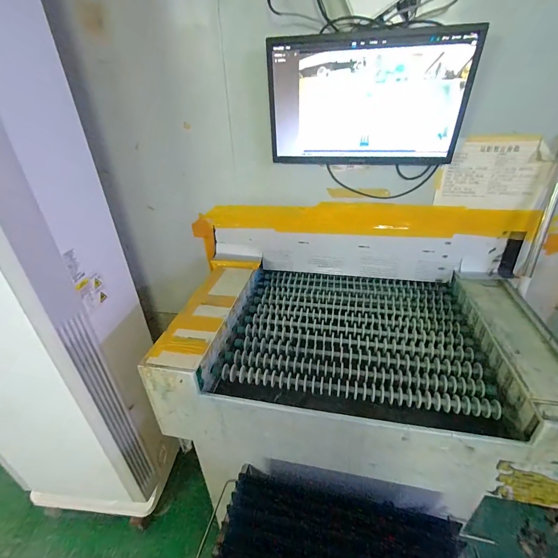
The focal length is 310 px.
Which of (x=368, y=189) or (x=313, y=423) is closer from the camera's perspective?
(x=313, y=423)

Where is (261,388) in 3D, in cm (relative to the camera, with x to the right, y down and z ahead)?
(-4.4, 28.4, 79.4)

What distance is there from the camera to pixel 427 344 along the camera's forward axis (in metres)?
0.889

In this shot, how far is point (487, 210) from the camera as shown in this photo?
101.4 centimetres

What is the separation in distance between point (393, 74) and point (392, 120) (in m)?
0.113

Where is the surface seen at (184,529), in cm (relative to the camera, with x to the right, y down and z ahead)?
(-43.7, 116.2, 142.0)

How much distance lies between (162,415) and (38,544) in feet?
4.189

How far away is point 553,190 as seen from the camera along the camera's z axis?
925 mm

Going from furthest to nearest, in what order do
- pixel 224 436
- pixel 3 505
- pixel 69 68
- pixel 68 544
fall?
pixel 3 505 > pixel 68 544 > pixel 69 68 > pixel 224 436

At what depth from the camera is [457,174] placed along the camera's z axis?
965mm

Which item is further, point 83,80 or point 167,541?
point 167,541

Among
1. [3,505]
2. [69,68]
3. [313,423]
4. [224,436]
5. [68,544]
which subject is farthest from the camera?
[3,505]

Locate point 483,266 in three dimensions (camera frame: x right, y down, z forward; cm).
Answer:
(73.9, -4.6, 110.9)

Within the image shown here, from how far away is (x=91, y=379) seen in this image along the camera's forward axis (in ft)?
3.348

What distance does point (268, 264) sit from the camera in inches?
49.18

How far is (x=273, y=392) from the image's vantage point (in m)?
0.785

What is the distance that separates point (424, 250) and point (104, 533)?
1865 millimetres

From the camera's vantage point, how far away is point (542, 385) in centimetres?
68.2

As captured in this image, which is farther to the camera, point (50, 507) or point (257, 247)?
point (50, 507)

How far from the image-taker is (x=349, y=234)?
1123mm

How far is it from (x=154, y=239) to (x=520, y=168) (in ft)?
4.322

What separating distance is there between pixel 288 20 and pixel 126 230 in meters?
0.942

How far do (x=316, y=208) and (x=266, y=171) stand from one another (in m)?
0.219
